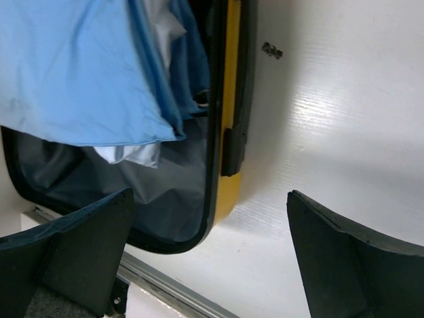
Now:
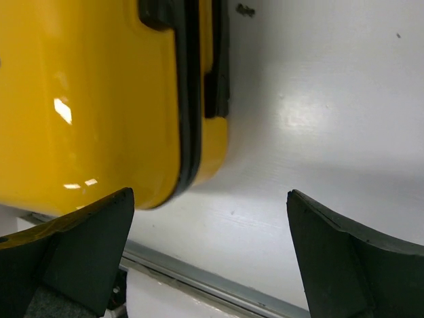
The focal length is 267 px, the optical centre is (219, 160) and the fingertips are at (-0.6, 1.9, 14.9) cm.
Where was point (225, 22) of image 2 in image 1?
[251, 70]
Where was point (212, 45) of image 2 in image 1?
[235, 99]
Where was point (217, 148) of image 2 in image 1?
[230, 196]
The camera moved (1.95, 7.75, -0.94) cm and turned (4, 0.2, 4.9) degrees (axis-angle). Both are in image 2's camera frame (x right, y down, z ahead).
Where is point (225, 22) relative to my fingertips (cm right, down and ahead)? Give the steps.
Same point in image 1: (251, 70)
Lens distortion: small
Corrected for the turn = (251, 70) rotated by (-4, -0.2, -4.9) degrees = (243, 88)
Disparity in y = 88 - 22 = 66 px
Pixels from centre = 88 - 160 = -72 px
Depth = (focal length * move down - pixels from centre * move ahead) / disparity = (267 * 7.75 - (-72) * (-0.94)) / 66 = (2069.25 - 67.68) / 66 = 2001.57 / 66 = 30.3 cm
Right of the camera = (x - centre x) * depth / focal length = (225 - 219) * 30.3 / 267 = 0.7 cm
Down from the camera = (y - centre y) * depth / focal length = (22 - 160) * 30.3 / 267 = -15.7 cm
Offset = (right, down, depth) - fingertips = (0.7, -15.7, 30.3) - (-0.6, 1.9, 14.9) = (1.3, -17.6, 15.4) cm
Is that point where the fingertips would close? no
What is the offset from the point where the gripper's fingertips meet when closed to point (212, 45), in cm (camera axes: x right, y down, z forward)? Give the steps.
Same point in image 1: (235, 99)
Lens distortion: small
Corrected for the turn = (235, 99) rotated by (-4, -0.2, -4.9) degrees = (229, 117)
Disparity in y = 117 - 45 = 72 px
Pixels from centre = 117 - 160 = -43 px
Depth = (focal length * move down - pixels from centre * move ahead) / disparity = (267 * 7.75 - (-43) * (-0.94)) / 72 = (2069.25 - 40.42) / 72 = 2028.83 / 72 = 28.2 cm
Right of the camera = (x - centre x) * depth / focal length = (212 - 219) * 28.2 / 267 = -0.7 cm
Down from the camera = (y - centre y) * depth / focal length = (45 - 160) * 28.2 / 267 = -12.1 cm
Offset = (right, down, depth) - fingertips = (-0.7, -12.1, 28.2) - (-0.6, 1.9, 14.9) = (-0.1, -14.0, 13.3) cm
Is that point where the fingertips would close? no
